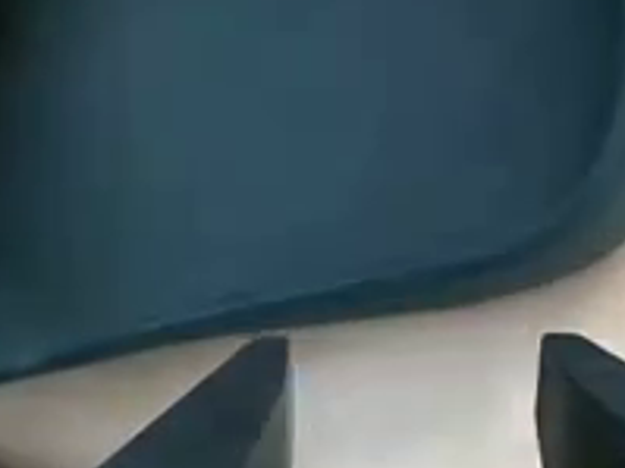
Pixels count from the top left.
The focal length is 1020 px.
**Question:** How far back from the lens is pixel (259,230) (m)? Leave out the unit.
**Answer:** 0.19

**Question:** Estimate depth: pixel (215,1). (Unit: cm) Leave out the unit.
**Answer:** 20

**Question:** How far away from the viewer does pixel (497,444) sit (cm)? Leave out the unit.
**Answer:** 20

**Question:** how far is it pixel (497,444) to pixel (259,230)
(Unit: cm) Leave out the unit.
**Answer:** 6

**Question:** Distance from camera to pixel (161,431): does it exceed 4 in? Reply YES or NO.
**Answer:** NO

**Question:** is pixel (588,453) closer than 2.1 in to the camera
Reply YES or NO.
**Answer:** NO

